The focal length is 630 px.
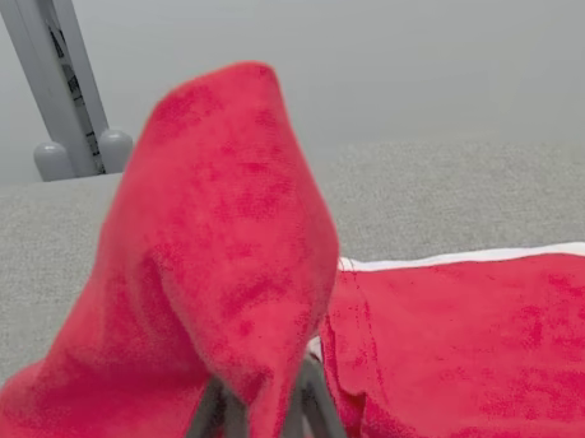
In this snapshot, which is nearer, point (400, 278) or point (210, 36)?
point (400, 278)

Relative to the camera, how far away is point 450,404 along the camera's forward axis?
214mm

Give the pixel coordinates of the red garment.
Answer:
(217, 223)

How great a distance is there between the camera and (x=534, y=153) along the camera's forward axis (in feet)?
1.35

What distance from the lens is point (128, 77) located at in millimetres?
643

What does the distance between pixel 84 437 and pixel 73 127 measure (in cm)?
58.9

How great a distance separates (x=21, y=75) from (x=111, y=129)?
0.10 m

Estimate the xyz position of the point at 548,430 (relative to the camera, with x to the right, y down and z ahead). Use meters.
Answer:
(0.085, 0.070, 0.208)

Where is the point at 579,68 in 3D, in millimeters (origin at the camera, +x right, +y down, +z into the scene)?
(300, -157, 687)

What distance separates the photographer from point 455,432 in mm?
198

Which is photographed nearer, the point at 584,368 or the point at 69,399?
the point at 69,399

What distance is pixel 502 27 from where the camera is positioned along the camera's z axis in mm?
648

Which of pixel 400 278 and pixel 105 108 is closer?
pixel 400 278

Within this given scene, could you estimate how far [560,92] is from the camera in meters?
0.70

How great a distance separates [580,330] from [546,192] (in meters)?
0.13

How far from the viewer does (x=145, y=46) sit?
0.62 m

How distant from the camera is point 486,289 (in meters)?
0.28
